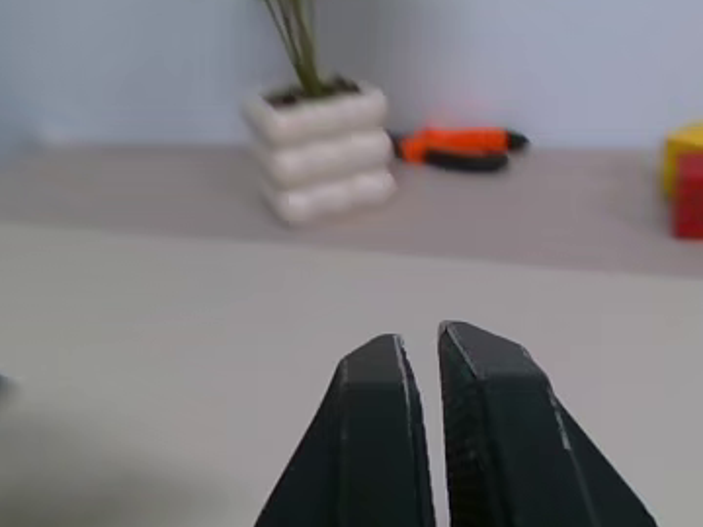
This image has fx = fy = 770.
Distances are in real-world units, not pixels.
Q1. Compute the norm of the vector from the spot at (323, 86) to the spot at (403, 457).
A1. approx. 19.6 inches

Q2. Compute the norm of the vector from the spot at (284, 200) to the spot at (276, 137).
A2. approx. 1.7 inches

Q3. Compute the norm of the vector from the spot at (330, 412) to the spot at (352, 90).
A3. approx. 18.8 inches

